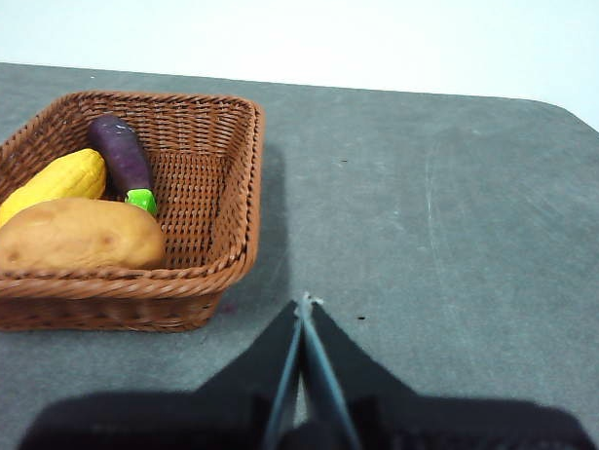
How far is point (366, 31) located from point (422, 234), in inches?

Around 16.6 in, point to point.

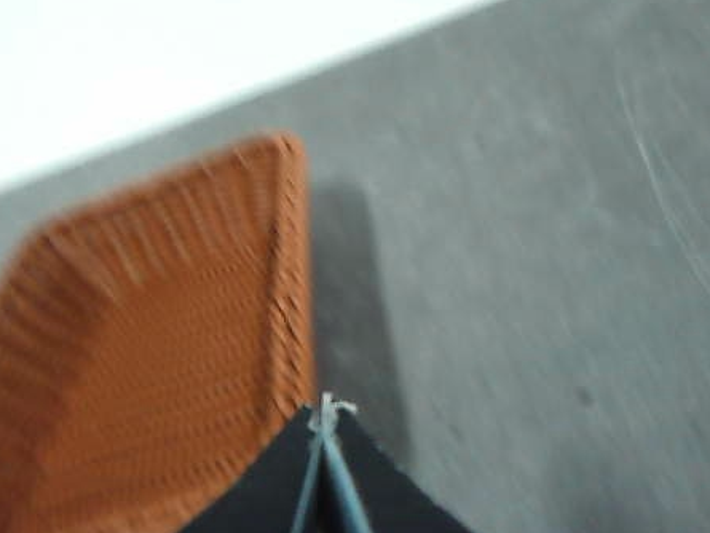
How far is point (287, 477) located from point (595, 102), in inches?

Around 17.3 in, point to point.

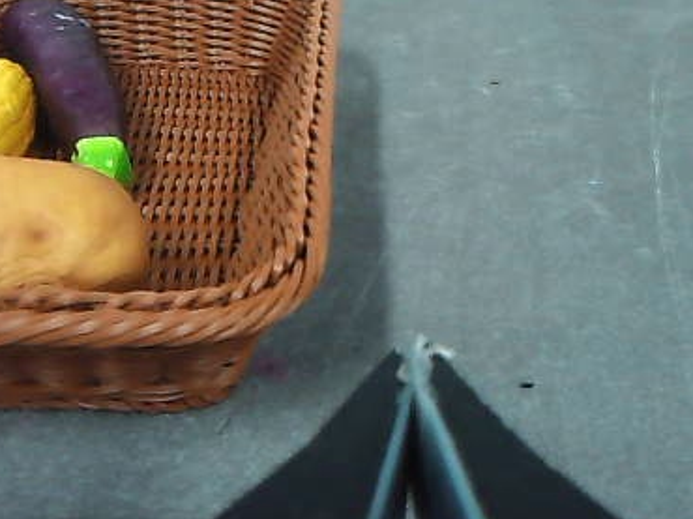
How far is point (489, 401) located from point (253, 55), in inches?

Around 9.7 in, point to point.

